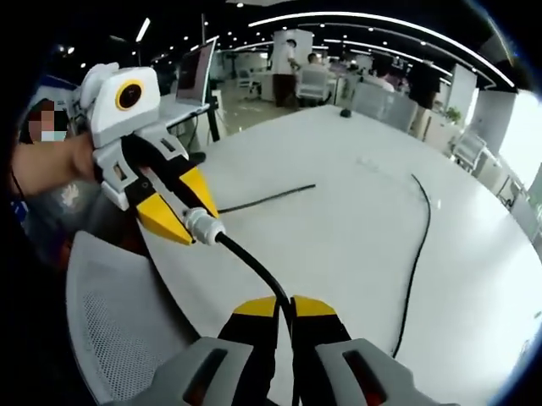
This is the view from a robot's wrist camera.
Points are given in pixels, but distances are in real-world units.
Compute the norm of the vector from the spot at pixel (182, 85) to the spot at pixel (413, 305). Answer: Roughly 989 millimeters in a straight line.
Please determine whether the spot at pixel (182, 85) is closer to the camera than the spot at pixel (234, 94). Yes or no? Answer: yes
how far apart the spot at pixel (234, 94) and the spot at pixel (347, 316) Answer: Straight line: 5303 millimeters.
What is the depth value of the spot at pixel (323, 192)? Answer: Maybe 407 millimeters.
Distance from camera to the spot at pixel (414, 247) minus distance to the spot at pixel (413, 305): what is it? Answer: Just about 82 millimeters.
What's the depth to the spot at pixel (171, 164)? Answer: About 134 millimeters.
